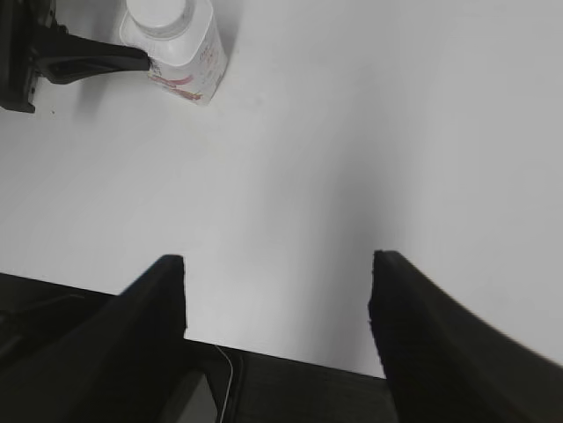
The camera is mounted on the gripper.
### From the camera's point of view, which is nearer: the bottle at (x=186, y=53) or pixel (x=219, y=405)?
The bottle at (x=186, y=53)

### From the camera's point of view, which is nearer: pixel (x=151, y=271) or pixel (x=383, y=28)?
Pixel (x=151, y=271)

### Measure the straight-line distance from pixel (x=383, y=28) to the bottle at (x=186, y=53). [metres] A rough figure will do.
0.20 metres

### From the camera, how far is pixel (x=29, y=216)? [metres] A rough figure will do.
0.39 metres

